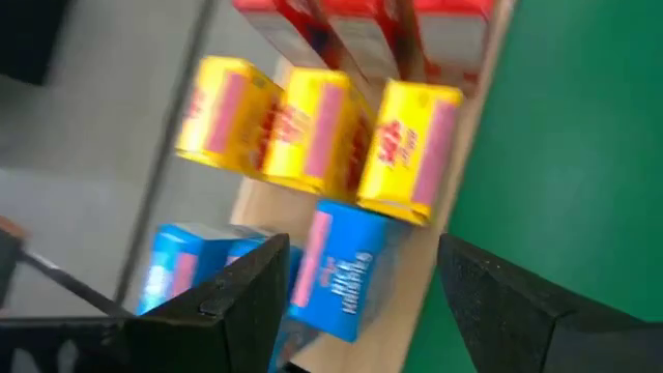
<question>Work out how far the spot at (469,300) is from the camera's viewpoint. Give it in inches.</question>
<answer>3.4in</answer>
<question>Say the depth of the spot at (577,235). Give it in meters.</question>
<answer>0.287m</answer>
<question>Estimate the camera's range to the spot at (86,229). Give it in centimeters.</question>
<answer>170.0cm</answer>
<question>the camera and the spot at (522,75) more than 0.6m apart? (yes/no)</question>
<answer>no</answer>
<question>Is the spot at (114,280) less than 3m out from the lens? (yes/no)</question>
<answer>yes</answer>
